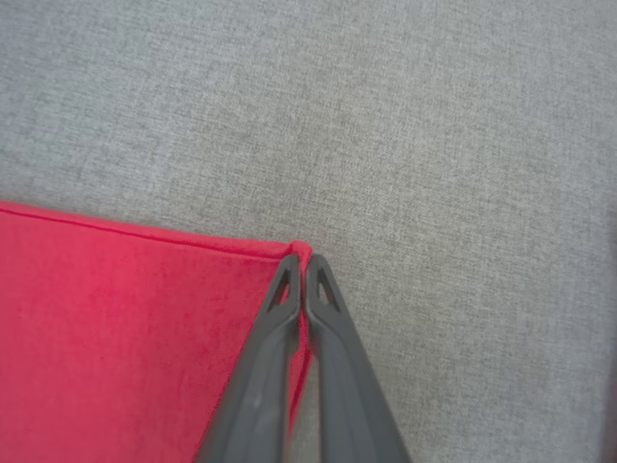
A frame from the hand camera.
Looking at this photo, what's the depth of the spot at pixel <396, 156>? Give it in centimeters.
12 cm
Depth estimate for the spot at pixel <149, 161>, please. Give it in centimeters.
11 cm
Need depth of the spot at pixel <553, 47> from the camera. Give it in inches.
5 in
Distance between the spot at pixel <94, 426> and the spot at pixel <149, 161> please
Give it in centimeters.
9 cm
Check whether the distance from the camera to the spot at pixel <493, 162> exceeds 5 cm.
yes
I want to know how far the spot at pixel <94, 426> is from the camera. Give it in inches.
4 in
